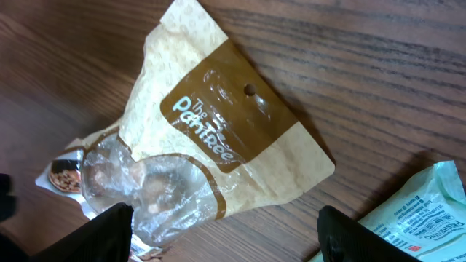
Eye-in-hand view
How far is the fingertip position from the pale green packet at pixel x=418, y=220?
roughly 10.3 centimeters
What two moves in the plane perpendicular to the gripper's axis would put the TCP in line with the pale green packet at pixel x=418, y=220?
9.8 centimeters to the right, 2.3 centimeters down
